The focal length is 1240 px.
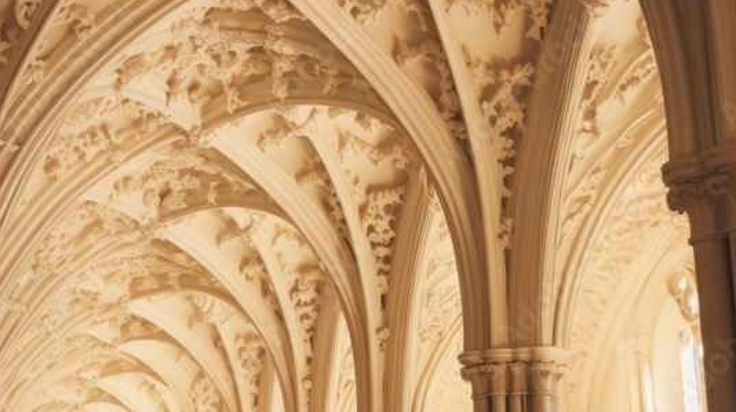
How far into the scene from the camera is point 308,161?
16.6 metres

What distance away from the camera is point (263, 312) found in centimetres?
1995

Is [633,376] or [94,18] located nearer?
[94,18]

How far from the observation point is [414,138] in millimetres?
13366

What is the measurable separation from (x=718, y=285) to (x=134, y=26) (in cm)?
739

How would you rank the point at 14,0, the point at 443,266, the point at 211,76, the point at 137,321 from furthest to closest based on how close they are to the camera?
the point at 137,321
the point at 443,266
the point at 211,76
the point at 14,0

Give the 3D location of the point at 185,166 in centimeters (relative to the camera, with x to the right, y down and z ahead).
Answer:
(-247, -54, 1698)

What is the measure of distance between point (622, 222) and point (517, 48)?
6037 millimetres

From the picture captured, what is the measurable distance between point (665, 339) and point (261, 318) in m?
6.47

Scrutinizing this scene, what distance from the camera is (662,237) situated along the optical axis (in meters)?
18.9

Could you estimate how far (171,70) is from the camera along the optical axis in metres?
14.6

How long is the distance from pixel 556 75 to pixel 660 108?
198 centimetres

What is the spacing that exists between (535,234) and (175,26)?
4417mm

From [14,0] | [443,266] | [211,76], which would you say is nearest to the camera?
[14,0]

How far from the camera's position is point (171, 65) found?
14.5m

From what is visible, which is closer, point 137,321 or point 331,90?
point 331,90

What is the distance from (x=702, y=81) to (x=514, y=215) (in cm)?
511

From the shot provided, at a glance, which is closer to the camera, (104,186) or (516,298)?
(516,298)

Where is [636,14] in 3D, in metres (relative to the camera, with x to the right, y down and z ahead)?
(2.71, -1.94, 12.49)

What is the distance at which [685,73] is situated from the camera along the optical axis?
26.8 feet

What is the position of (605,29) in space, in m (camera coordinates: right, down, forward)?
(2.43, -1.80, 12.64)

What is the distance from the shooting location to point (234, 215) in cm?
1850

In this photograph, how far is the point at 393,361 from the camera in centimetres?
1642
